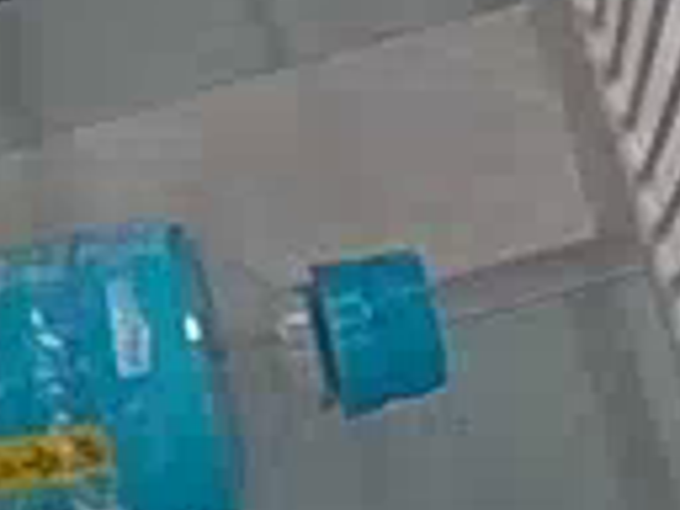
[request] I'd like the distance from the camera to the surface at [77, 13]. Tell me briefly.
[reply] 0.418 m or so.
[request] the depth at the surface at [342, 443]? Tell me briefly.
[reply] I'd estimate 0.373 m.
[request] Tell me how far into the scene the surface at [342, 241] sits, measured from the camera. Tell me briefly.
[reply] Maybe 0.379 m.
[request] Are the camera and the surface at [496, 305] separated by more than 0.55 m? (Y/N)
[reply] N
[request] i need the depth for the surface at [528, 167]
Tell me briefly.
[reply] Its depth is about 0.374 m.
